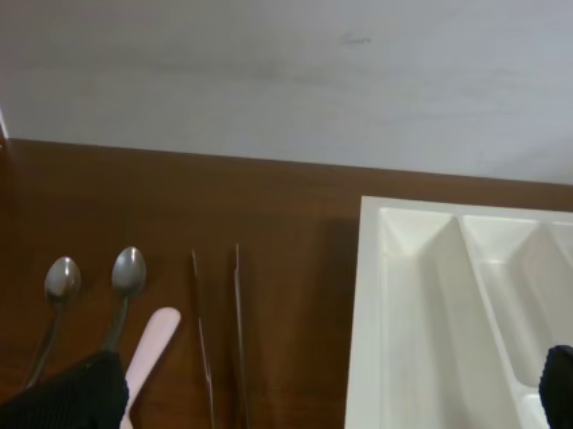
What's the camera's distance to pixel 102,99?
64.5 centimetres
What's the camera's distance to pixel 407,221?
40.7 centimetres
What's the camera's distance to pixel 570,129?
53.2 centimetres
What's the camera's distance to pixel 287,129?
61.1 centimetres
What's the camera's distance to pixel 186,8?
56.3 centimetres
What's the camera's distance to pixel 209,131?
63.7 centimetres
